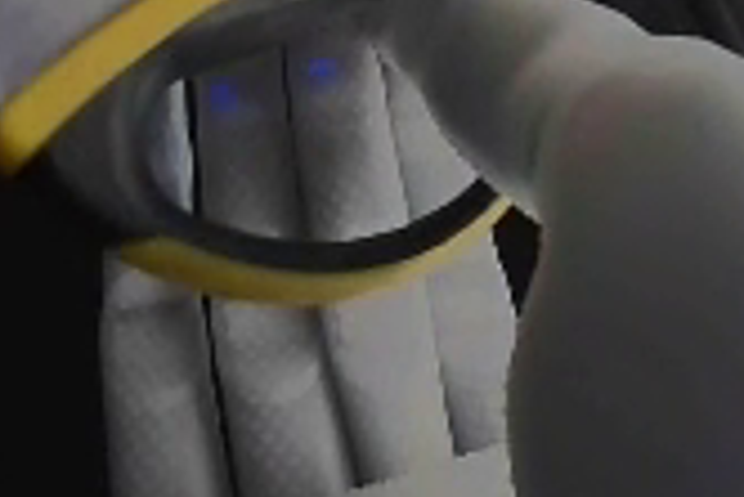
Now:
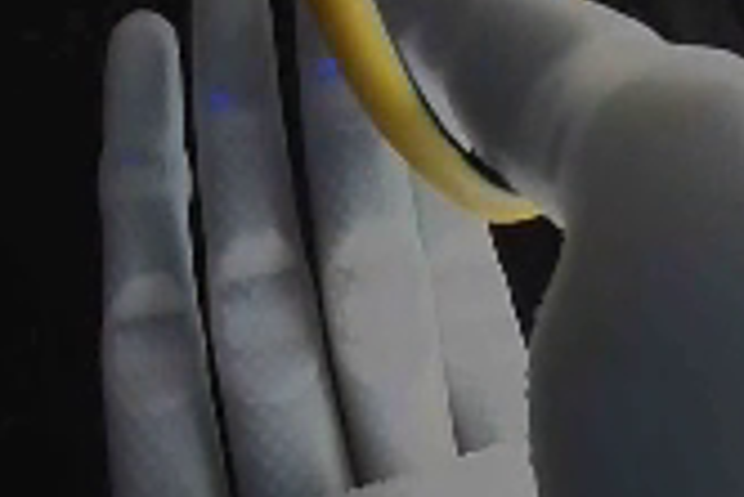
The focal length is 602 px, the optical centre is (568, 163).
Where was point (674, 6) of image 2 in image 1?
out of view
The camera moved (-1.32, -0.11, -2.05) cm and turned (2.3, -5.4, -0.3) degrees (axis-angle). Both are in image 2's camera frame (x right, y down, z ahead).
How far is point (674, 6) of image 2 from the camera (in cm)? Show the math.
In image 1: out of view, so can't triangulate
Depth by eye ≈ 73.8 cm
